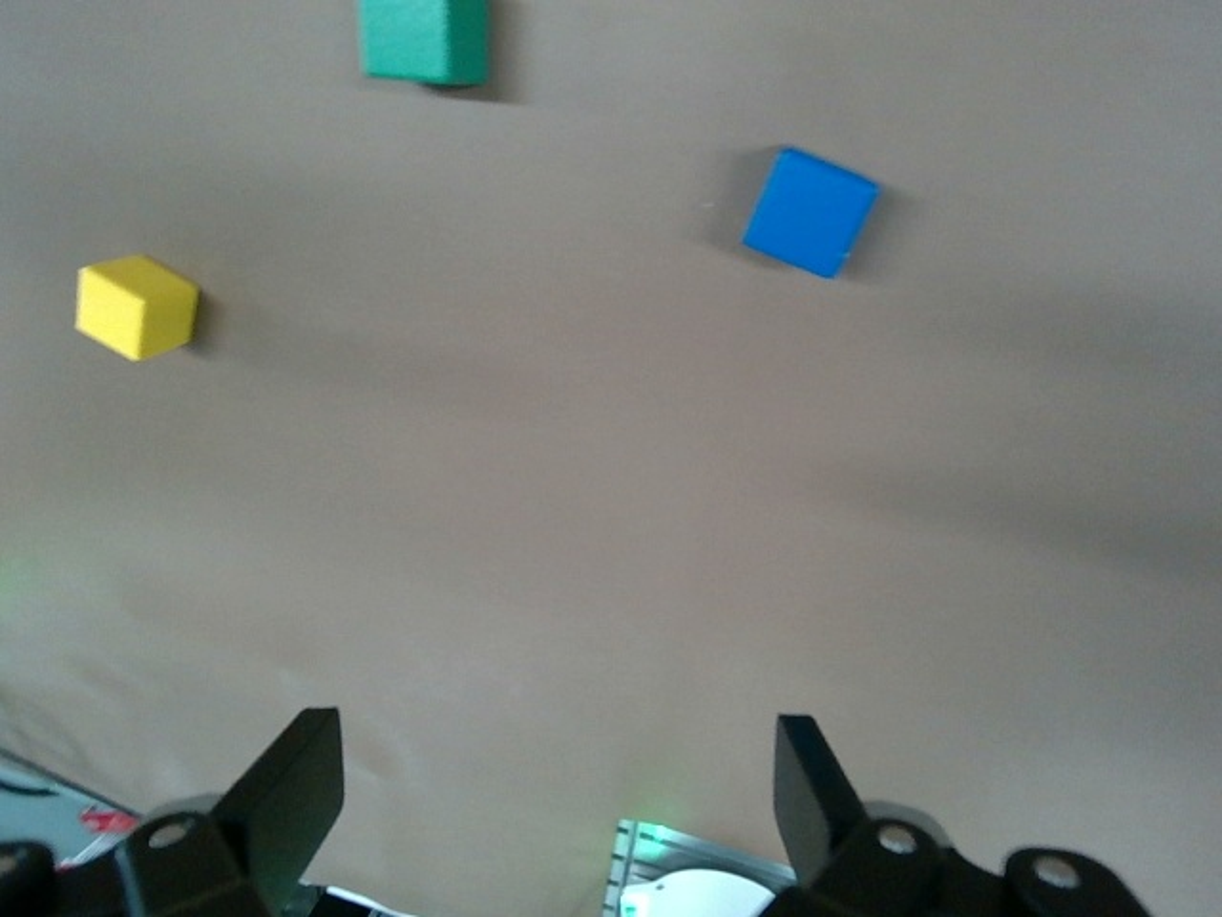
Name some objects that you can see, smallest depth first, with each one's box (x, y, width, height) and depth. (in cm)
- blue cube: [743, 147, 135, 132]; 36.2 cm
- green block: [359, 0, 130, 86]; 37.0 cm
- yellow cube: [74, 254, 125, 107]; 49.0 cm

